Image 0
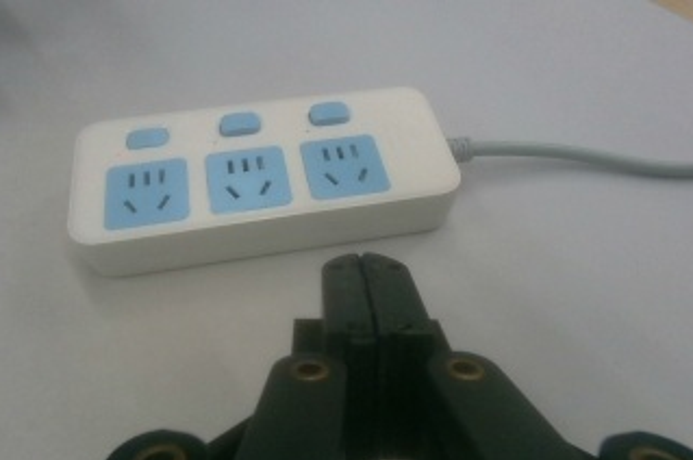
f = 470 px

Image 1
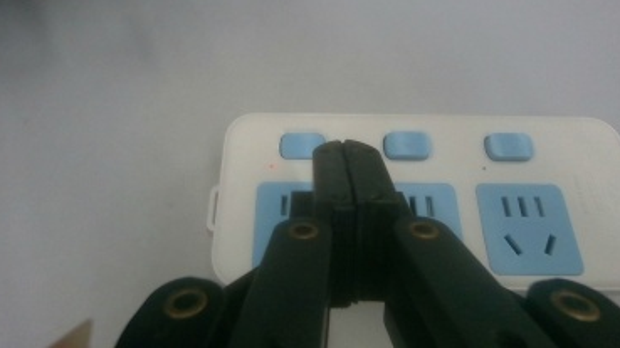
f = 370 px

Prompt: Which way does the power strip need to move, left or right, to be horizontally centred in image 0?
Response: right

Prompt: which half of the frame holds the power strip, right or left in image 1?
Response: right

